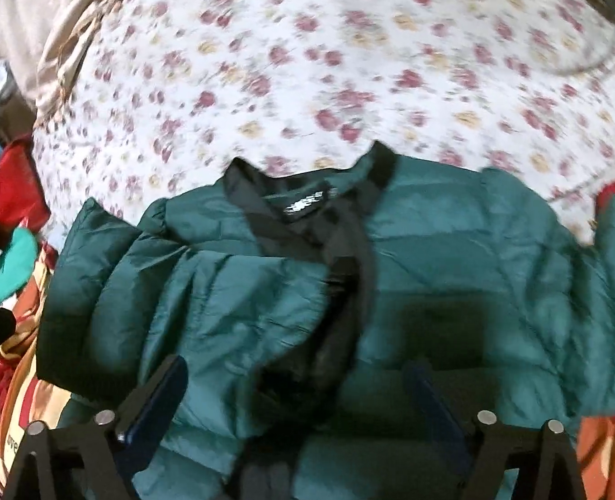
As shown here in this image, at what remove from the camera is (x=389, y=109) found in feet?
0.911

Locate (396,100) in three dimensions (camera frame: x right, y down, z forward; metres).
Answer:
(0.102, -0.172, 0.275)

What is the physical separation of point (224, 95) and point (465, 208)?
0.310m

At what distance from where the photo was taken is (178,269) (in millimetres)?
209

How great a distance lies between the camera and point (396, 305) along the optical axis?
0.631 feet

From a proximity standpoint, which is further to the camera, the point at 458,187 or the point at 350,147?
the point at 350,147

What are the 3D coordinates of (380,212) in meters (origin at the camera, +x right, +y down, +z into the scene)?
(0.064, -0.033, 0.235)

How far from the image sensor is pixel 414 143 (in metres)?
0.275

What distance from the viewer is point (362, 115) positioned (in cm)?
28.5

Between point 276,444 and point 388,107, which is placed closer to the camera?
point 276,444

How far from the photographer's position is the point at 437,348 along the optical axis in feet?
0.540

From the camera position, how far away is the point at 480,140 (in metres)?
0.253

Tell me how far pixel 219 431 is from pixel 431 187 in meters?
0.256

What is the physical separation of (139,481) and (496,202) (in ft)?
1.177

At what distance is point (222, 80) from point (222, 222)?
7.98 inches

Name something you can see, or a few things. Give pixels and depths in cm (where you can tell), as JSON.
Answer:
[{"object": "jacket", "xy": [445, 277], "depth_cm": 19.0}, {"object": "floral bedsheet", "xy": [332, 51], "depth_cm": 26.9}, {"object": "red garment", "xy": [610, 188]}]

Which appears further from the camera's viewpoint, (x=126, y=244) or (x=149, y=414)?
(x=126, y=244)

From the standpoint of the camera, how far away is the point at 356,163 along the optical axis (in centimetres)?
28.6
